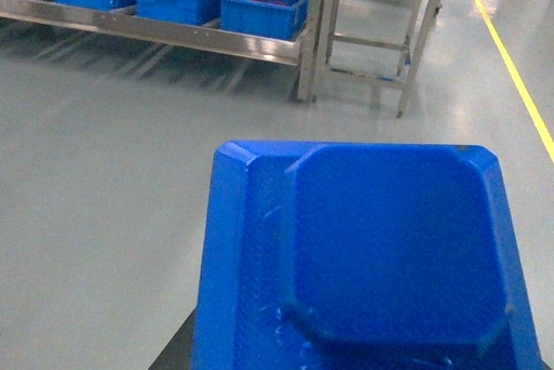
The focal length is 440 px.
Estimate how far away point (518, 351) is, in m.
0.065
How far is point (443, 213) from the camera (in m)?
0.062
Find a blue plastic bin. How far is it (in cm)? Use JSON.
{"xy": [270, 15], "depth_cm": 198.7}
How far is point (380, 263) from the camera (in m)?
0.060
